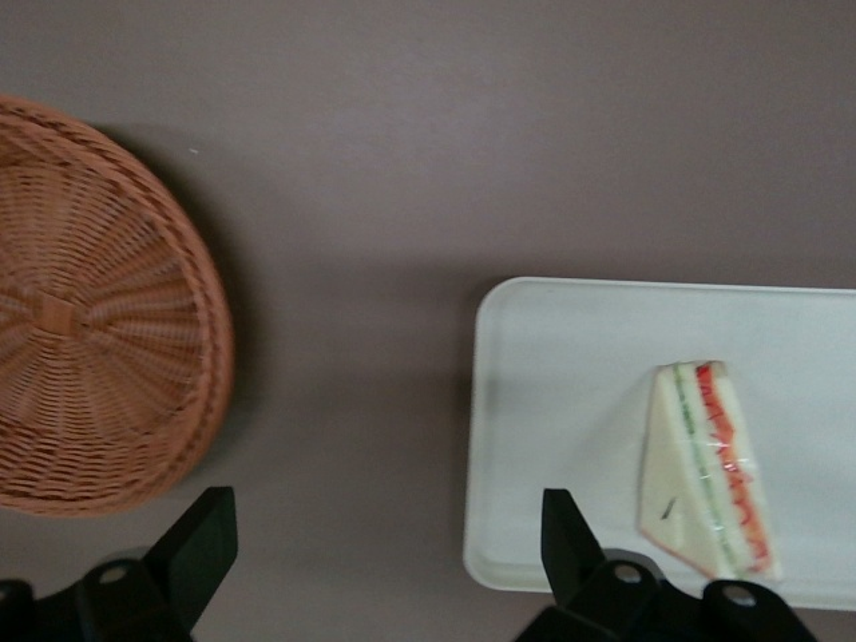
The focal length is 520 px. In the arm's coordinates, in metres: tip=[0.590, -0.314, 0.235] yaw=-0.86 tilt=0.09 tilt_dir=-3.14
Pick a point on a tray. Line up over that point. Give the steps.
Tray: at (569, 348)
Where the gripper would land: (431, 326)
Offset right in the picture ≈ 0.102 m
Offset up in the picture ≈ -0.016 m
Picture right, in the arm's axes = (cos(yaw), sin(yaw)) = (cos(-0.86), sin(-0.86)) = (0.652, -0.758)
Picture up, in the arm's axes = (-sin(yaw), cos(yaw)) = (0.758, 0.652)
Move = offset right × picture right + offset up × picture up = 0.102 × (0.652, -0.758) + (-0.016) × (0.758, 0.652) = (0.054, -0.088) m
Target = tip + move = (0.590, -0.314) + (0.054, -0.088) = (0.644, -0.402) m
Length of the move = √(0.054² + (-0.088)²) = 0.103 m
Lined up already (within 0.02 m)? 0.103 ≥ 0.02, so no
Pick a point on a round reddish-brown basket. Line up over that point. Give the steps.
Round reddish-brown basket: at (117, 327)
Where the gripper would land: (431, 326)
Offset right in the picture ≈ -0.235 m
Offset up in the picture ≈ 0.002 m
Picture right, in the arm's axes = (cos(yaw), sin(yaw)) = (cos(-0.86), sin(-0.86)) = (0.652, -0.758)
Picture up, in the arm's axes = (-sin(yaw), cos(yaw)) = (0.758, 0.652)
Move = offset right × picture right + offset up × picture up = -0.235 × (0.652, -0.758) + 0.002 × (0.758, 0.652) = (-0.152, 0.179) m
Target = tip + move = (0.590, -0.314) + (-0.152, 0.179) = (0.438, -0.135) m
Length of the move = √((-0.152)² + 0.179²) = 0.235 m
Lined up already (within 0.02 m)? 0.235 ≥ 0.02, so no
